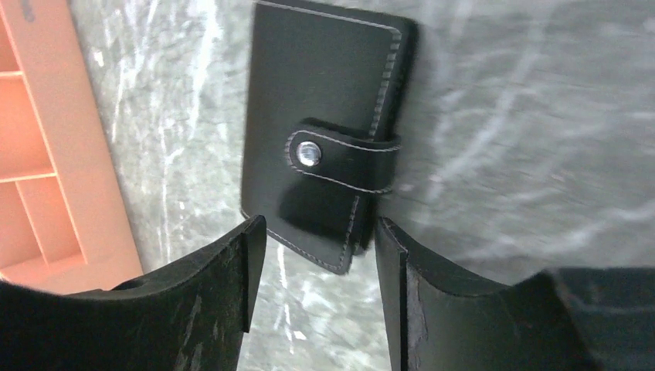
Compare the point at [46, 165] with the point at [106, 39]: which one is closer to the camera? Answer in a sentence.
The point at [106, 39] is nearer the lens.
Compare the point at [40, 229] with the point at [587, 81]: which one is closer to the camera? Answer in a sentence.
The point at [587, 81] is nearer the lens.
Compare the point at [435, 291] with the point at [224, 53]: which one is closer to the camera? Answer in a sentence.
The point at [435, 291] is nearer the lens.
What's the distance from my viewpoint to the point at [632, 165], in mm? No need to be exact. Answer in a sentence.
The point at [632, 165] sits about 97 millimeters away.
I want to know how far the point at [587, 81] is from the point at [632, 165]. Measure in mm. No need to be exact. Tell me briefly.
Roughly 28 millimeters in a straight line.
